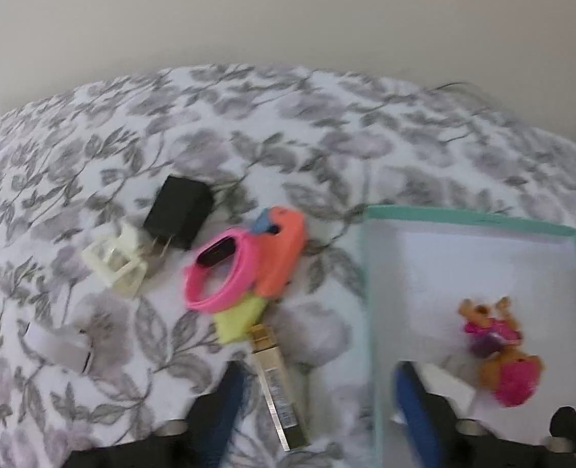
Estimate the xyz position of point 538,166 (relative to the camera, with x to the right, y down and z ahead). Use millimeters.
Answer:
(304, -100, 294)

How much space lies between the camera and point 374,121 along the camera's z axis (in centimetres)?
31.9

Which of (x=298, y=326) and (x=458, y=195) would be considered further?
(x=458, y=195)

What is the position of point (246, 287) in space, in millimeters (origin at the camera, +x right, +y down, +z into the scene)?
(-27, 34, 196)

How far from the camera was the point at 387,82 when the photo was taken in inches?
14.41

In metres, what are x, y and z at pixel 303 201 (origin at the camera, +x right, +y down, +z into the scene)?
(0.013, -0.027, 0.262)

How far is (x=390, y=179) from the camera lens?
10.46 inches

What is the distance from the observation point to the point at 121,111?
1.197 ft

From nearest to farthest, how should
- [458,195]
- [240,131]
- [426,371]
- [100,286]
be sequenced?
[426,371] → [100,286] → [458,195] → [240,131]

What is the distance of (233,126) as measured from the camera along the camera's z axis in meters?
0.32

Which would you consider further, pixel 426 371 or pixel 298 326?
pixel 298 326

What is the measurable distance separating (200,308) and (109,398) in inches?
4.05

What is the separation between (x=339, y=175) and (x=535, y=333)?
0.717ft

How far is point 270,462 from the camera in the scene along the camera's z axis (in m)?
0.16

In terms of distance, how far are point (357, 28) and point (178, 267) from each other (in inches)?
14.58

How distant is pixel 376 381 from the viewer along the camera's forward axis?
0.16 meters

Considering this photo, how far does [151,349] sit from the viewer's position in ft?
0.66

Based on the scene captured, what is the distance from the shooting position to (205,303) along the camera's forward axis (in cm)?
19.2

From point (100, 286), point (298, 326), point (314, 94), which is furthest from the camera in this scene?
point (314, 94)

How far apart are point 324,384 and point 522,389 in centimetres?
13.2

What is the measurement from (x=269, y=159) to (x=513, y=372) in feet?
0.86

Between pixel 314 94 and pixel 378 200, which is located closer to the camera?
pixel 378 200

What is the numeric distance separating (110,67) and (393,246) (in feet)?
1.80
